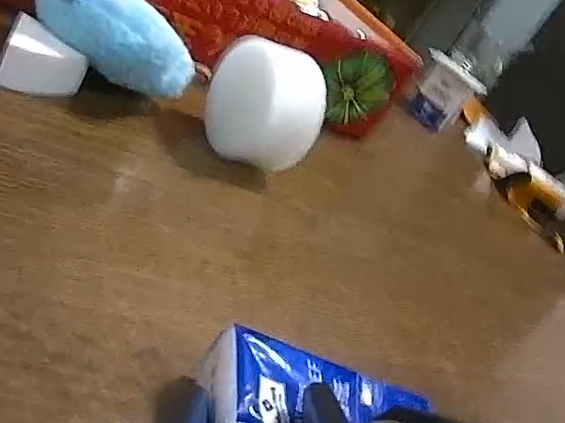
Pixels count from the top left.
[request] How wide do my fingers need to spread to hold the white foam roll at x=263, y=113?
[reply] around 57 mm
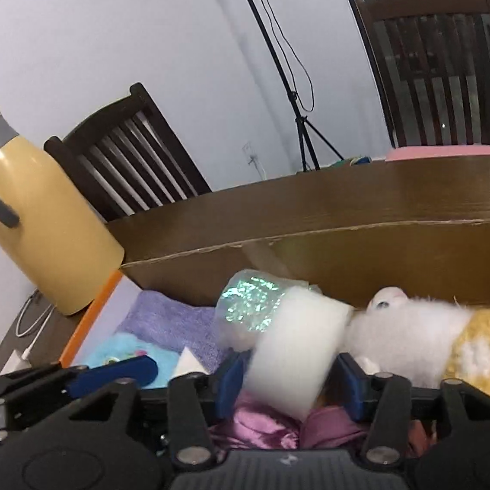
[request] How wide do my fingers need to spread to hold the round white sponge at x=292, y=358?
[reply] around 30 mm
